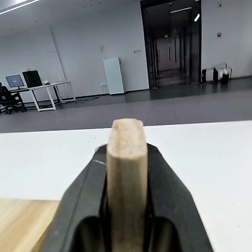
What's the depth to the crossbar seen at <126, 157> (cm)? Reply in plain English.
Roughly 5.6 centimetres from the viewpoint.
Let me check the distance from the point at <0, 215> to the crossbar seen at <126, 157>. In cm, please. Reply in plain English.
Roughly 20.6 centimetres.
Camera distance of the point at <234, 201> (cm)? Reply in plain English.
It's 17.5 centimetres away.
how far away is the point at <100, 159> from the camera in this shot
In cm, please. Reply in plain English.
7.1 centimetres, roughly.
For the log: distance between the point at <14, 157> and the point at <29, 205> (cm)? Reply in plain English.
About 24.9 centimetres.
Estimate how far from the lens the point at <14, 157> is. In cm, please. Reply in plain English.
The point at <14, 157> sits about 38.1 centimetres away.
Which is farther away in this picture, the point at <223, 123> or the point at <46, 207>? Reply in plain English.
Looks like the point at <223, 123>.
